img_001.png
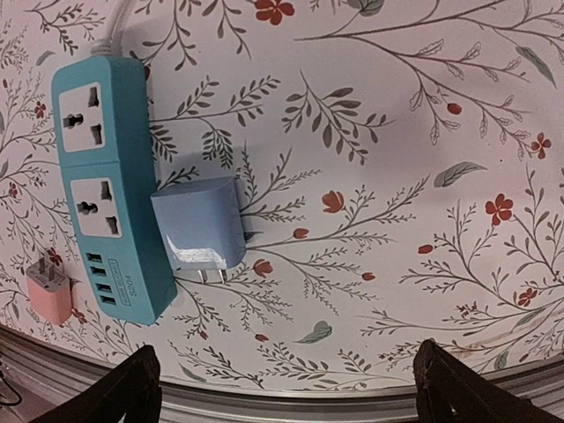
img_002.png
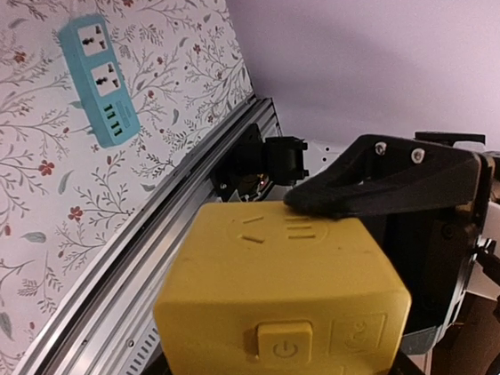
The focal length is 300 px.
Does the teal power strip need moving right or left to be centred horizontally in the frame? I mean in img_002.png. right
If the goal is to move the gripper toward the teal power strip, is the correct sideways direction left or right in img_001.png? left
